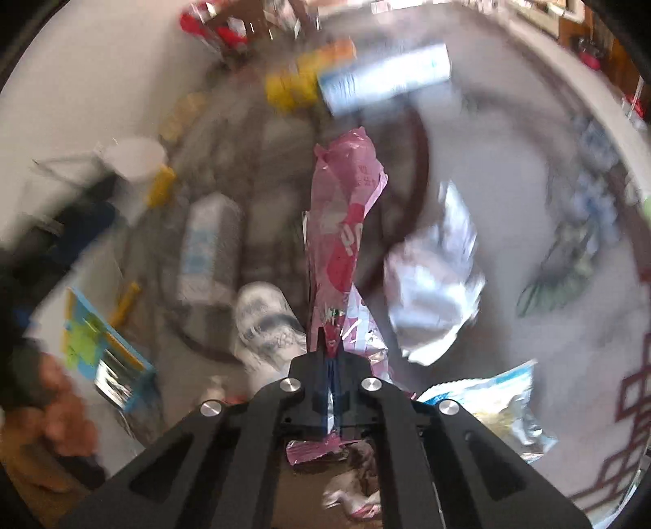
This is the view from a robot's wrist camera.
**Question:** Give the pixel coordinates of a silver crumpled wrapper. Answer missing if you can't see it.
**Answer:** (435, 293)

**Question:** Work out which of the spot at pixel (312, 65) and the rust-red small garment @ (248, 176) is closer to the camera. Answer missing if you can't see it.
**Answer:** missing

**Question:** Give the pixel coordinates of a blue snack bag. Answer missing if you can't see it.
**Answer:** (500, 403)

